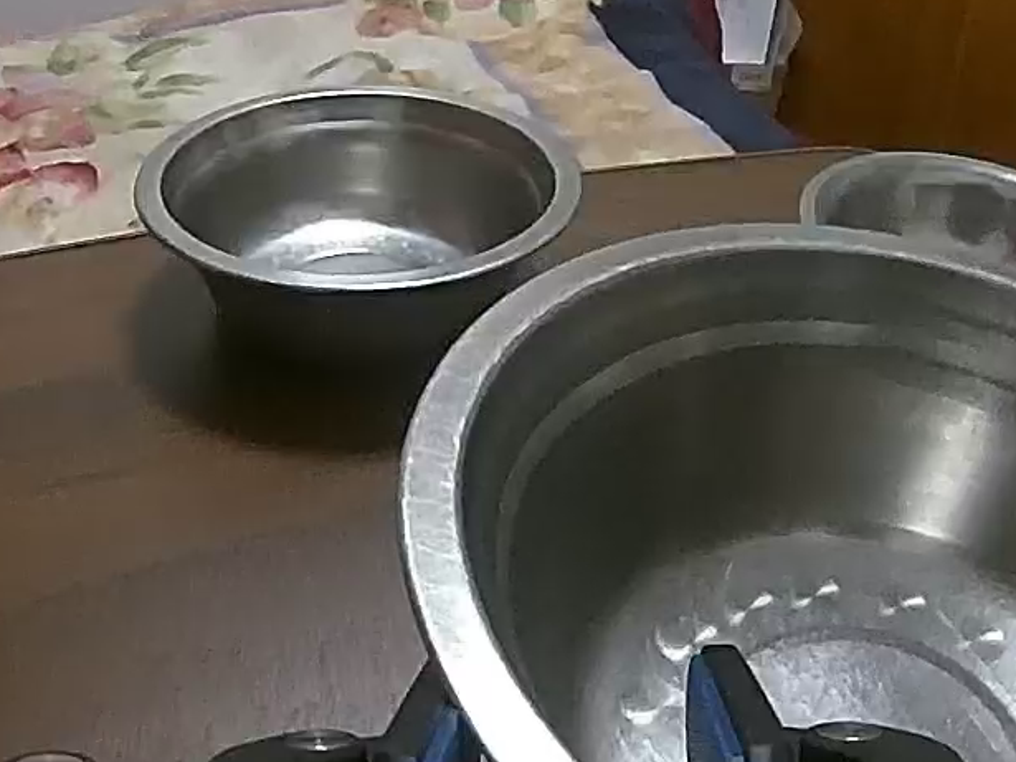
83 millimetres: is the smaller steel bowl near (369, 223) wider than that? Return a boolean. True
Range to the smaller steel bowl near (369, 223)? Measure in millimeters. 404 millimetres.
